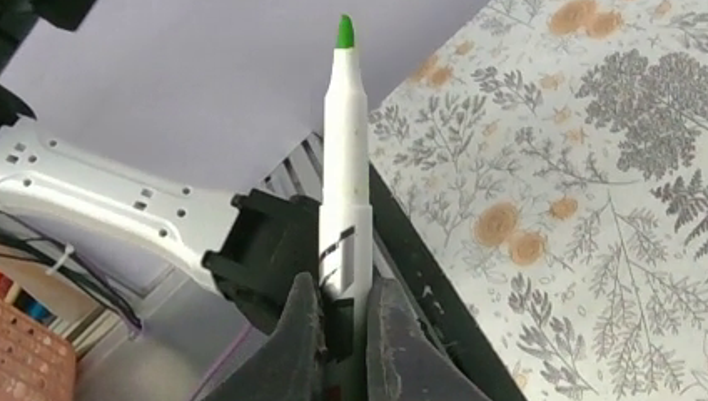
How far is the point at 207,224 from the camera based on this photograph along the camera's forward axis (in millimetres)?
485

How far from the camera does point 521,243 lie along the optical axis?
1.725 feet

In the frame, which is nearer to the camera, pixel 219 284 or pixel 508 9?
pixel 219 284

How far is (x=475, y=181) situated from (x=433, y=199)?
4.1cm

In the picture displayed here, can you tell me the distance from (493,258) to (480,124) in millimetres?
149

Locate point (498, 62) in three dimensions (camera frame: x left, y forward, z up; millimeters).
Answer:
(-134, 673, 128)

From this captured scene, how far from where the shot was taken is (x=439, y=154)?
64.9cm

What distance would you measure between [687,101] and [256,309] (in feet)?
1.092

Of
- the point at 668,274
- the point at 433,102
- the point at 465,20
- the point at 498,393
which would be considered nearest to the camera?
the point at 668,274

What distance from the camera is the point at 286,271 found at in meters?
0.475

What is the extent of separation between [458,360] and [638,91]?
9.49 inches

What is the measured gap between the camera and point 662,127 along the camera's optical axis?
50.5 centimetres

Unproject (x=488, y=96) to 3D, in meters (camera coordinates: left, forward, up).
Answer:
(-0.121, 0.651, 0.094)

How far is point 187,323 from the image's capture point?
2.503ft

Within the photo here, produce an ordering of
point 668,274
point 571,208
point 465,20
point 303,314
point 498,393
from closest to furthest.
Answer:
point 303,314
point 668,274
point 498,393
point 571,208
point 465,20

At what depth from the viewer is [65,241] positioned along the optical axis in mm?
798

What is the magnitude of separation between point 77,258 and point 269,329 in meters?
0.389

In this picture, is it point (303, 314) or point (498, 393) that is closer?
point (303, 314)

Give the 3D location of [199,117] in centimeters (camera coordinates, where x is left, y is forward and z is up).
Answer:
(16.5, 77.3, 8.8)

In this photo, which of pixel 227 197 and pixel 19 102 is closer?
pixel 227 197

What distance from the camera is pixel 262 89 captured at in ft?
2.547

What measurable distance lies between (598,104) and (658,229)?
135 mm

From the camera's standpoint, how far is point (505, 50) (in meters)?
0.677
